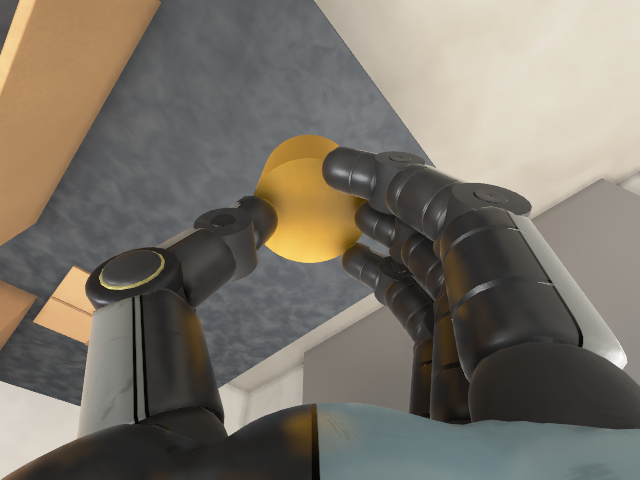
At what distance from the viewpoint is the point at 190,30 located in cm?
43.4

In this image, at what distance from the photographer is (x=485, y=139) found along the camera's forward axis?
127.7 centimetres

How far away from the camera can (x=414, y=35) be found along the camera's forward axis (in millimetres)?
1052

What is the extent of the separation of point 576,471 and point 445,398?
4.6 cm

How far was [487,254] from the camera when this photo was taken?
0.066m

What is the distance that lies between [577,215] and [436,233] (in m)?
1.760

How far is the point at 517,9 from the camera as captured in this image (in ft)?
3.323

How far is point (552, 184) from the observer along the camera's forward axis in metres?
1.411

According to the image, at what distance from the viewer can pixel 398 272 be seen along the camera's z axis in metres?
0.151

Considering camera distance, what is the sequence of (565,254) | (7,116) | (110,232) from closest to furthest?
(7,116)
(110,232)
(565,254)

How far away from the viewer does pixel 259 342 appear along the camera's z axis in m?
0.892

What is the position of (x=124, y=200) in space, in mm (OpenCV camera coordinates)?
(-417, -84, 599)

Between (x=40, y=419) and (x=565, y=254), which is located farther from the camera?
(x=40, y=419)

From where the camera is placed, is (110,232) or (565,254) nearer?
(110,232)

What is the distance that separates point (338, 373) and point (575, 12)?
2045mm

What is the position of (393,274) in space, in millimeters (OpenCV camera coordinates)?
(39, 18, 150)

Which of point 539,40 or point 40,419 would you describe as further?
point 40,419

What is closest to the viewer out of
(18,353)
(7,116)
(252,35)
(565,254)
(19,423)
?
(7,116)

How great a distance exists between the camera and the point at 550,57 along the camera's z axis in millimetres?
1099

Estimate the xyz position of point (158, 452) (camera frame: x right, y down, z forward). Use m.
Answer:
(-0.023, 0.030, 0.039)

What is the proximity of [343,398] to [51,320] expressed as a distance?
1456 millimetres

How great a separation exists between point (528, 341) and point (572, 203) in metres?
1.862

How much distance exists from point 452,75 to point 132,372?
54.86 inches
